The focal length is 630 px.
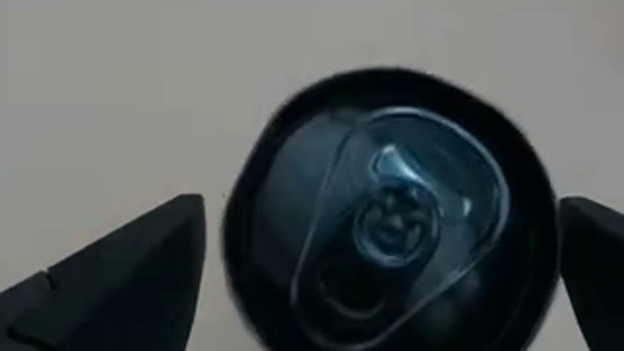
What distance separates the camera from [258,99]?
272 millimetres

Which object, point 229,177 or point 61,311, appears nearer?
point 61,311

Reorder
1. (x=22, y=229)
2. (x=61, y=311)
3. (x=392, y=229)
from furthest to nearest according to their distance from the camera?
(x=22, y=229)
(x=392, y=229)
(x=61, y=311)

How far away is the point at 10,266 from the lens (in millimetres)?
255

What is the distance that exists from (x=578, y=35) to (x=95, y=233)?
22.5cm

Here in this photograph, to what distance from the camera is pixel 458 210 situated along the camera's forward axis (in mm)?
104

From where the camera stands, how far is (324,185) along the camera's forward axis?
0.342 feet

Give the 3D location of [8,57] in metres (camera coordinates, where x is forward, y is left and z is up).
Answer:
(0.280, 0.136, 0.053)

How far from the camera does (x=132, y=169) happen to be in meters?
0.265

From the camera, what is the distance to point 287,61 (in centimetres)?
27.8

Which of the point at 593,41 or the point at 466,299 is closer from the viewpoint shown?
the point at 466,299

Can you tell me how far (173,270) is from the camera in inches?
3.57

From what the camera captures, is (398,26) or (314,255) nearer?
(314,255)

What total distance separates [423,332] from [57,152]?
8.30 inches

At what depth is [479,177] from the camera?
0.341 ft

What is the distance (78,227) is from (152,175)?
0.035 meters

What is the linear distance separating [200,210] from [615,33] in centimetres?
24.0

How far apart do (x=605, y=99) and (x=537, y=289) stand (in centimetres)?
19.2

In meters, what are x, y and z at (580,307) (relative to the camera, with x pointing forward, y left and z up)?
(0.099, -0.042, -0.020)

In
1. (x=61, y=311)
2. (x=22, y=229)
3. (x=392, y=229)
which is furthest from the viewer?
(x=22, y=229)

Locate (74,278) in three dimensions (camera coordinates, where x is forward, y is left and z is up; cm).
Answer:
(7.4, 2.7, -1.2)

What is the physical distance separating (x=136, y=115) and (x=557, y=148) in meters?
0.179

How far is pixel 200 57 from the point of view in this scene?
279mm
